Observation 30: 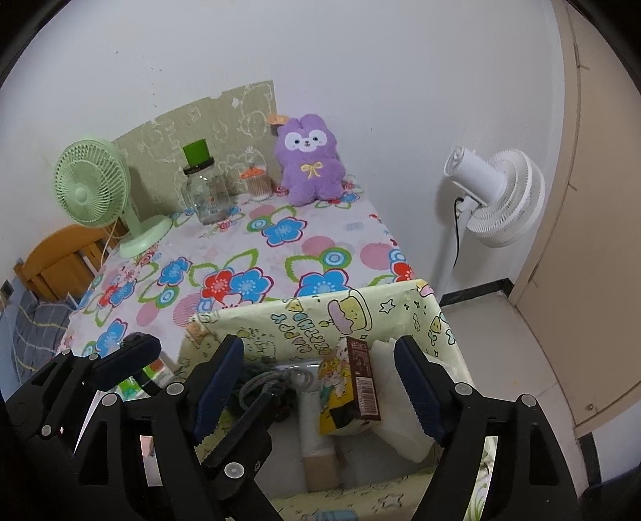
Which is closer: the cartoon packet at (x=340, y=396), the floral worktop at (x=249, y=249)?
The cartoon packet.
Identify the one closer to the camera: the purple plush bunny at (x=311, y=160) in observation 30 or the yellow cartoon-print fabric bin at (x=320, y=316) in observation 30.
The yellow cartoon-print fabric bin.
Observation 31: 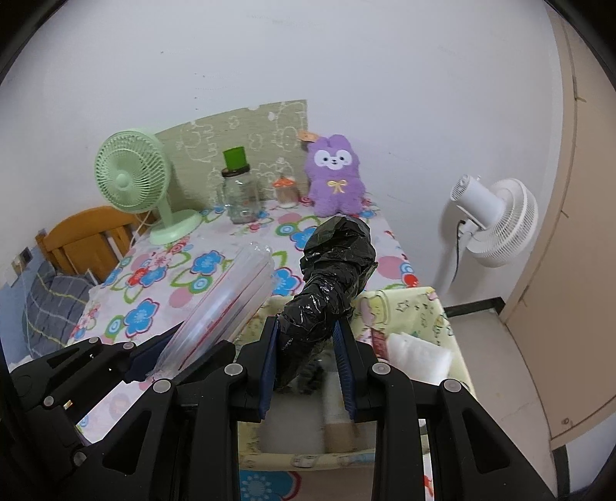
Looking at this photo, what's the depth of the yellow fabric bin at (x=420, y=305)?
22.6 cm.
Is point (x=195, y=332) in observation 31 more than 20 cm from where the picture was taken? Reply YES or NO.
NO.
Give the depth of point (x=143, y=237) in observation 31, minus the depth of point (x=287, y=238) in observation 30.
18.5 cm.
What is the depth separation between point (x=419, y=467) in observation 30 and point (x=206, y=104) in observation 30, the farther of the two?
30.1 cm.
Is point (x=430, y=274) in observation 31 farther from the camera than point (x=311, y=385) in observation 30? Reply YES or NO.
YES.
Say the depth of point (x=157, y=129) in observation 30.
44.9 cm.
